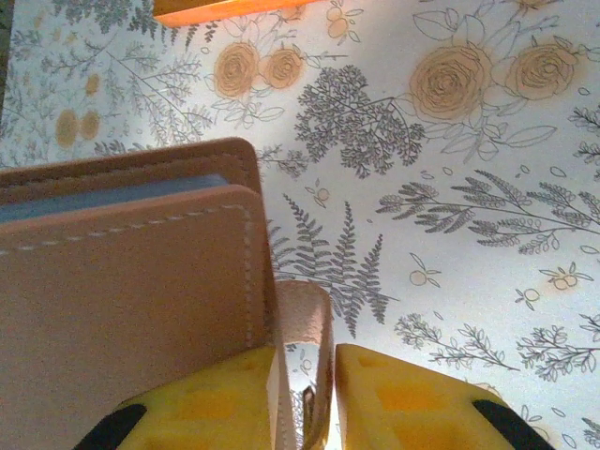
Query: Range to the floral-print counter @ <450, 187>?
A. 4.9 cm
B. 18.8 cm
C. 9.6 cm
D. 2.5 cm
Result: B
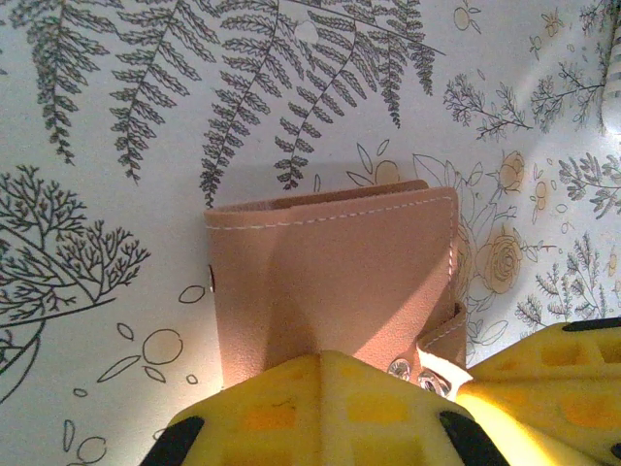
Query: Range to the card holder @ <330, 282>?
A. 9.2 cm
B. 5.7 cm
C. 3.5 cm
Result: A
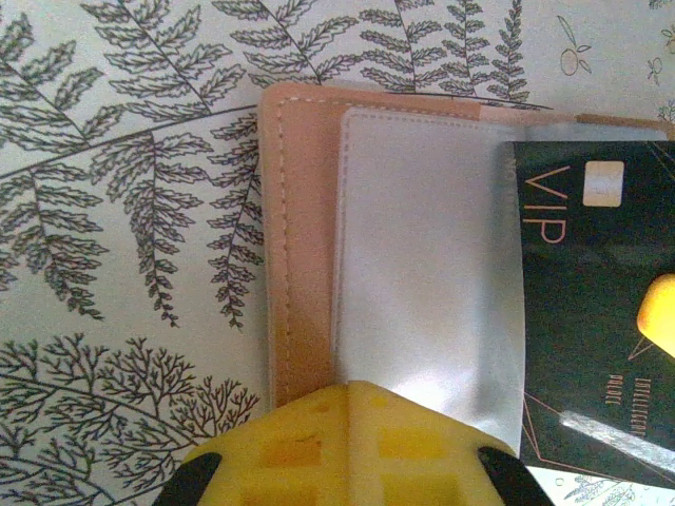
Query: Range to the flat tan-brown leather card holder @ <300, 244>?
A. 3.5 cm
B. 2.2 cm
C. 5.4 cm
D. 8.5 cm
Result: D
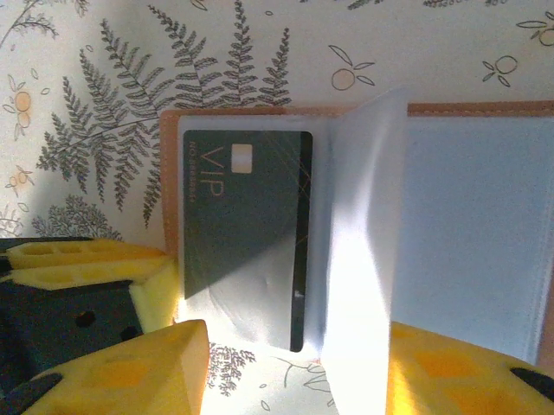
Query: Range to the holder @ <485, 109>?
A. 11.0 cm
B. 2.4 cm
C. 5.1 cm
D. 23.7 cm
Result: A
